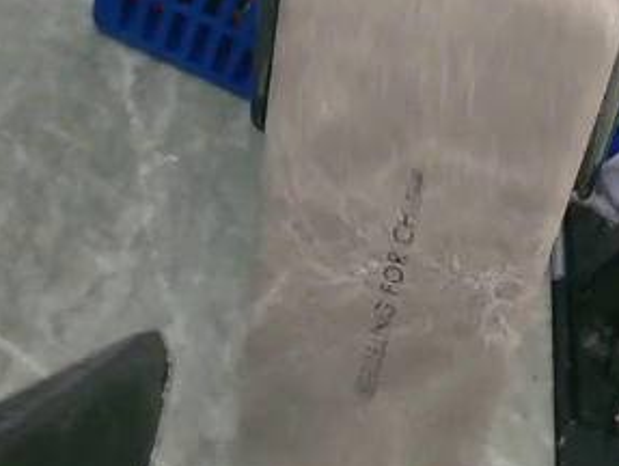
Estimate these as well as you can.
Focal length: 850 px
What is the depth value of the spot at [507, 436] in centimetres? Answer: 51.1 cm.
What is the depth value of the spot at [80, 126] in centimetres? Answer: 51.7 cm.
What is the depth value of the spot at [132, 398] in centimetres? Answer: 13.8 cm.
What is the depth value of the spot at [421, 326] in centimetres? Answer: 17.4 cm.
